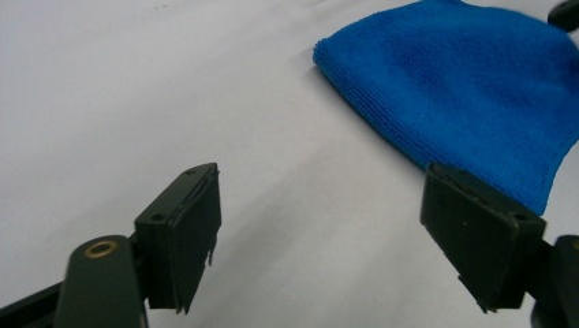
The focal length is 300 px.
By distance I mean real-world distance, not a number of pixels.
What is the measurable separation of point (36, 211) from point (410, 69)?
0.715 ft

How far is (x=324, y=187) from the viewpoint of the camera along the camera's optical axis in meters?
0.162

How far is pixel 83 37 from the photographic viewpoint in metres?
0.187

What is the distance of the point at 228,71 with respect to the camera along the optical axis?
19.3 centimetres

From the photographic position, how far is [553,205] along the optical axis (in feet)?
0.592

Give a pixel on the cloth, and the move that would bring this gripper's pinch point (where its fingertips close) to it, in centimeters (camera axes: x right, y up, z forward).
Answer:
[463, 88], offset (10.4, 5.7, 8.0)

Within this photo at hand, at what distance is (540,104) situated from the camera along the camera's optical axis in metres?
0.196

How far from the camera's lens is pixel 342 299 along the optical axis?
0.442 feet

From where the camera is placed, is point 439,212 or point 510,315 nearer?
point 439,212

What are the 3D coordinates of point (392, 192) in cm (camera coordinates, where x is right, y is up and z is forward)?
(5.8, -1.6, 16.7)

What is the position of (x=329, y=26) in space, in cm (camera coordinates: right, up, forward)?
(3.1, 10.8, 23.3)

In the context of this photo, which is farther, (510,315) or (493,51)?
(493,51)

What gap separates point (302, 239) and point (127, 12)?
19.4 centimetres

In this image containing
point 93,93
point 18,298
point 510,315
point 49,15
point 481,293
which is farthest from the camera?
point 49,15

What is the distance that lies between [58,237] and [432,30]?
0.794ft

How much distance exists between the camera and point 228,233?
141mm

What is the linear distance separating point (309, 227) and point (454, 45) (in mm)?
157

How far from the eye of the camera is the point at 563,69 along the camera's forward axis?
0.656 feet
